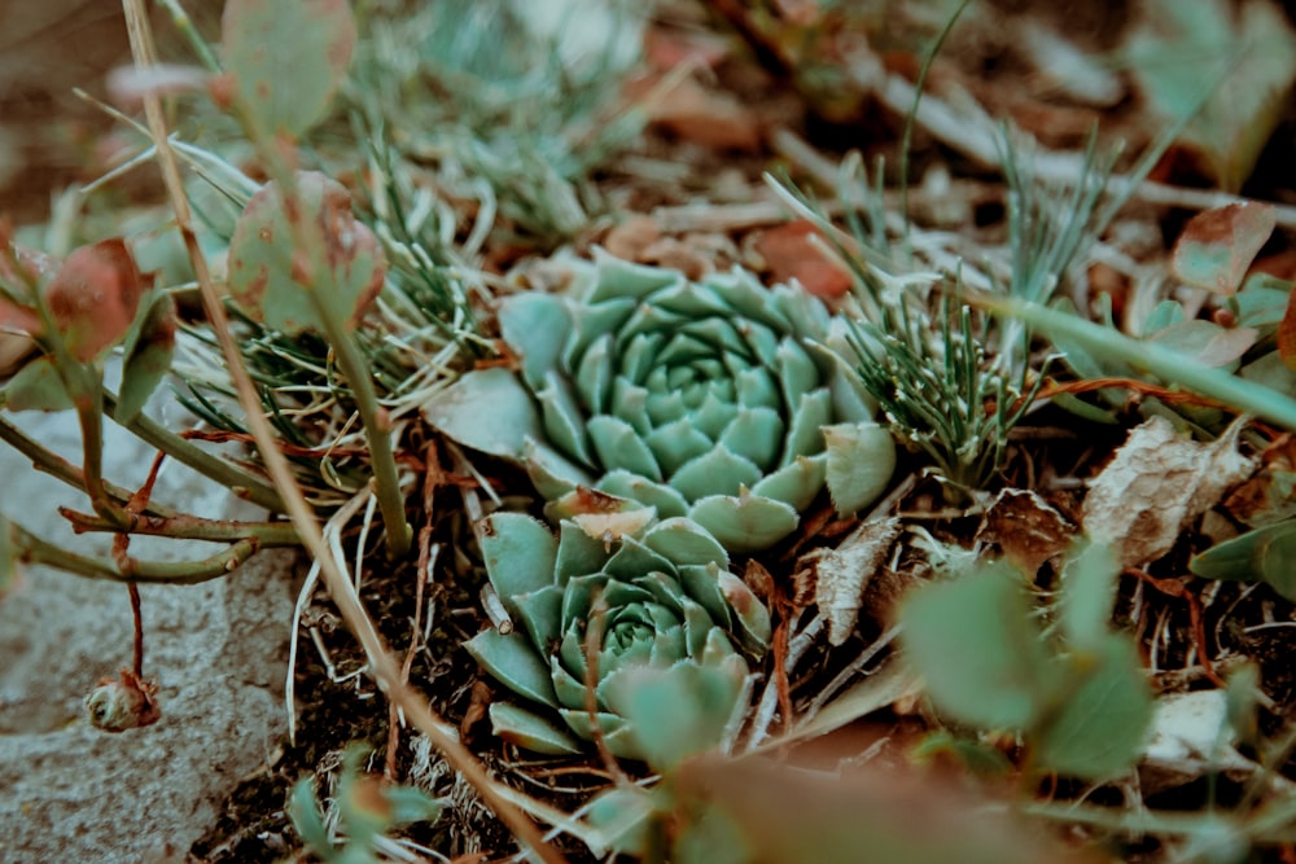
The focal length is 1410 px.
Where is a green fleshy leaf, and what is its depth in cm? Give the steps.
Position in the image: (997, 653)
Edge pixels: (937, 583), (1030, 726)
Apparent size = sqrt((1030 - 937)**2 + (726 - 583)**2) = 171 px
Physical size ~ 1.7 cm
Depth = focal length * physical size / apparent size = 1410 * 1.7 / 171 = 14.0 cm
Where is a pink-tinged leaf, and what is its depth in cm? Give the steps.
Position in the image: (289, 267)
Edge pixels: (230, 245), (385, 272)
Apparent size = sqrt((385 - 230)**2 + (272 - 245)**2) = 157 px
Physical size ~ 1.9 cm
Depth = focal length * physical size / apparent size = 1410 * 1.9 / 157 = 17.1 cm
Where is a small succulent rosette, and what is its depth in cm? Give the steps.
Position in the image: (678, 398)
Edge pixels: (460, 378), (892, 444)
Apparent size = sqrt((892 - 460)**2 + (444 - 378)**2) = 437 px
Physical size ~ 6.8 cm
Depth = focal length * physical size / apparent size = 1410 * 6.8 / 437 = 21.9 cm
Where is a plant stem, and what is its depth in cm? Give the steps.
Position in the image: (136, 569)
Edge pixels: (17, 553), (250, 556)
Apparent size = sqrt((250 - 17)**2 + (556 - 553)**2) = 233 px
Physical size ~ 3.0 cm
Depth = focal length * physical size / apparent size = 1410 * 3.0 / 233 = 18.2 cm
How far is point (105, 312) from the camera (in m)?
0.171
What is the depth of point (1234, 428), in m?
0.194
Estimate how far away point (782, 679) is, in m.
0.194
